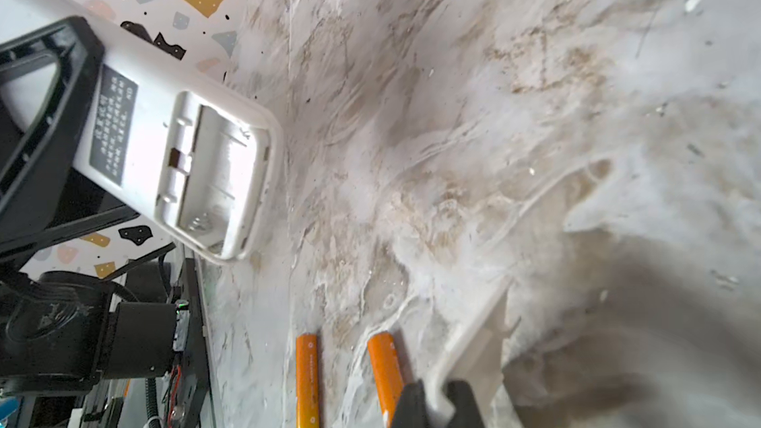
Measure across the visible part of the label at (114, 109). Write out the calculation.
Actual size ≈ 3.6 cm
Edge pixels: (104, 174), (120, 74)
Apparent size = sqrt((120 - 104)^2 + (174 - 74)^2) = 101 px
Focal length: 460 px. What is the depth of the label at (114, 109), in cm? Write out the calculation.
Depth = focal length * actual size / apparent size = 460 * 3.6 / 101 = 16.4 cm
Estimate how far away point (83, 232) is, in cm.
20.2
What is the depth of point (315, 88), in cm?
31.5
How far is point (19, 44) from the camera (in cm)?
15.7
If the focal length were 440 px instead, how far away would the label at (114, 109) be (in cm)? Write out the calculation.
Depth = focal length * actual size / apparent size = 440 * 3.6 / 101 = 15.7 cm
